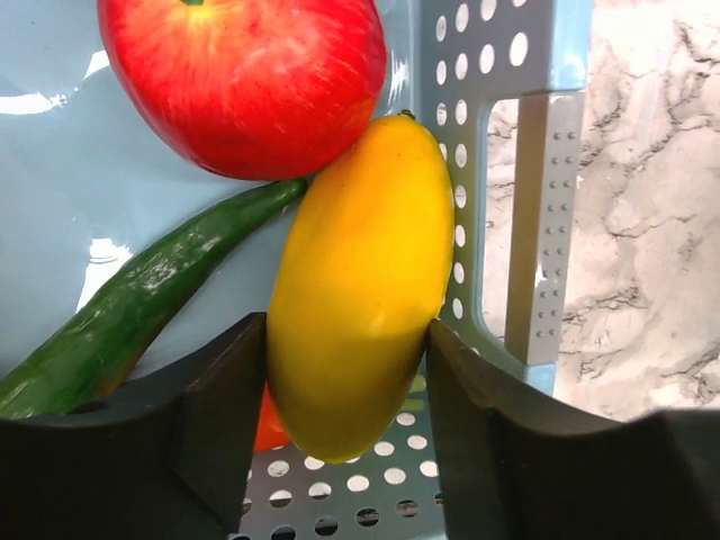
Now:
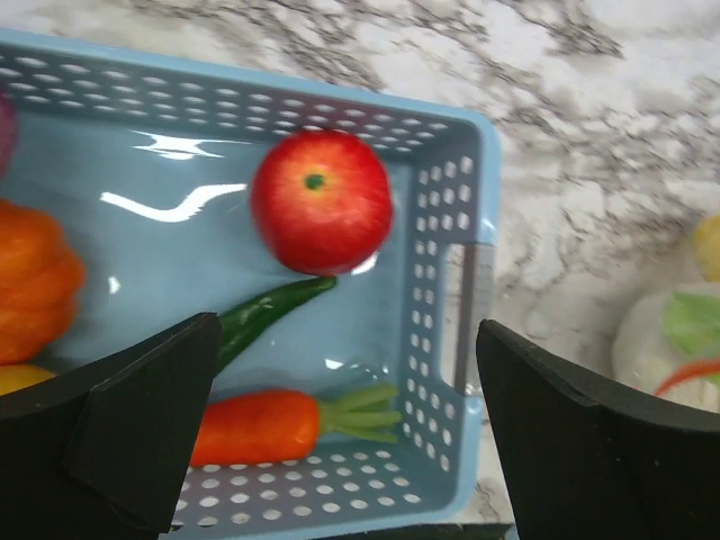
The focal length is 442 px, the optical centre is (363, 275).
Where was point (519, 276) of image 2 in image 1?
[600, 146]
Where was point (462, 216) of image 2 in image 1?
[518, 41]
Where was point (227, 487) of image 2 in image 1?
hidden
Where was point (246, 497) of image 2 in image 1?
hidden
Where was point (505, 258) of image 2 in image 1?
[579, 118]
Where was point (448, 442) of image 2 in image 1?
hidden
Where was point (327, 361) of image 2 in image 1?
hidden
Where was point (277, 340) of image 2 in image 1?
[235, 279]
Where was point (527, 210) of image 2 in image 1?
[617, 33]
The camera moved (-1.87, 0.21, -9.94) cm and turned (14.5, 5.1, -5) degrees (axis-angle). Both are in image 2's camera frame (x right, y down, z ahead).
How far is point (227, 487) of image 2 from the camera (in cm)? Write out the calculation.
Same point in image 1: hidden, so can't triangulate
Estimated depth ≈ 22.9 cm
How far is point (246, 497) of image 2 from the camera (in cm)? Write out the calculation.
Same point in image 1: hidden, so can't triangulate
Estimated depth ≈ 22.5 cm
